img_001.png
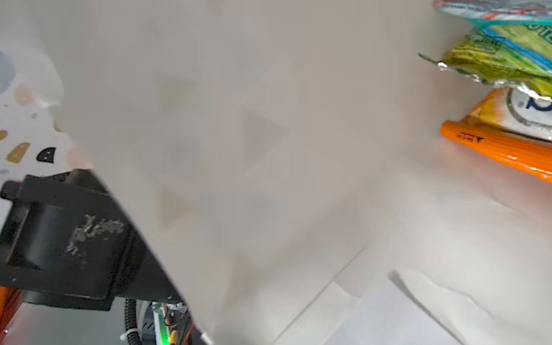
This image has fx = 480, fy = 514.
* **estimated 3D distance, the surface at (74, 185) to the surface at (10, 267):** 2.3 inches
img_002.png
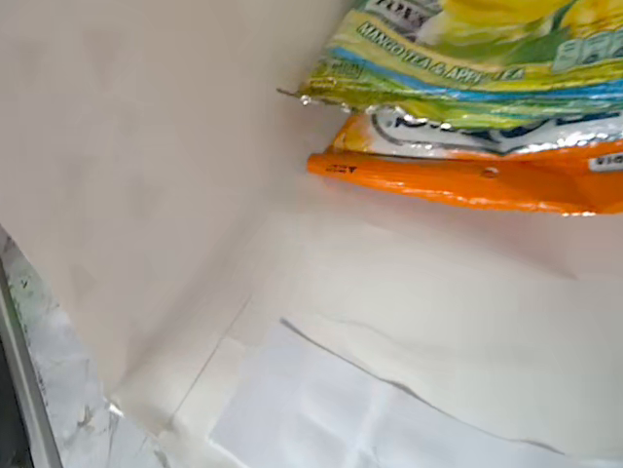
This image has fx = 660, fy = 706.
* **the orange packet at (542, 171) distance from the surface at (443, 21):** 2.5 inches
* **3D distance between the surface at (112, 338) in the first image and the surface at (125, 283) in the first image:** 6.9 inches
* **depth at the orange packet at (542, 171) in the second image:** 8.9 inches
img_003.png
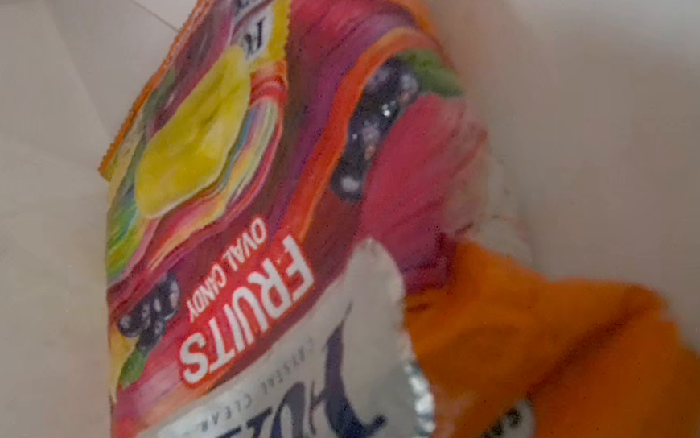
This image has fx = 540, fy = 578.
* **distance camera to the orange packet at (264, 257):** 4.2 inches
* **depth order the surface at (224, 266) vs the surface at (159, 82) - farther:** the surface at (159, 82)
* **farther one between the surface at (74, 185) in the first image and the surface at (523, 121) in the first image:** the surface at (74, 185) in the first image
